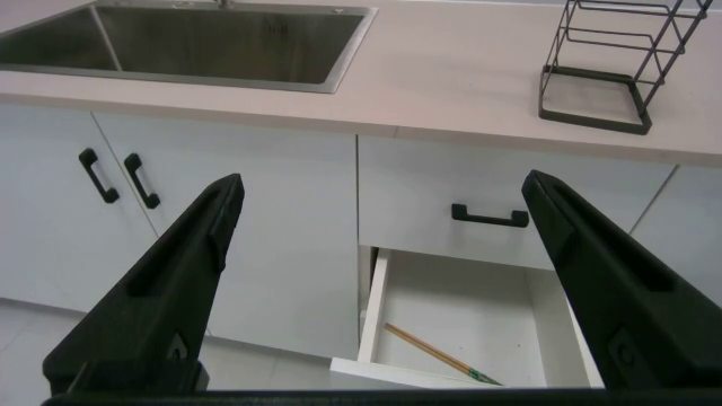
> How far away from the viewer does the open drawer near 373,305 sit (cm)? Number only.
57.4
> Between point 165,17 and point 257,190, what's closest to the camera?
point 257,190
> I'm wondering how far point 297,332 is from the open drawer near 373,305. (in cm) Number only.
33.6
> How much distance separates the camera from point 297,332 (cm)? Number only.
83.8
> Of the two, point 123,319 and point 470,72, which is closest to the camera?
point 123,319
> What's the z-distance of point 456,244 from the camera (cm)? Number only.
57.0
> Distance of point 333,109 from the lens (cm)? Number only.
46.5
> Between point 456,244 and point 333,109, how far is it (cm)? Number only.
27.6
